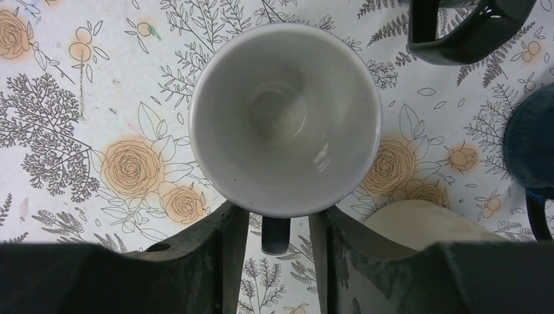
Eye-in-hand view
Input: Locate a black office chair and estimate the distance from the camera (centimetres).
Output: black office chair not visible
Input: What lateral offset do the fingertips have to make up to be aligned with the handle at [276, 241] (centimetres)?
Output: 0.1 to the left
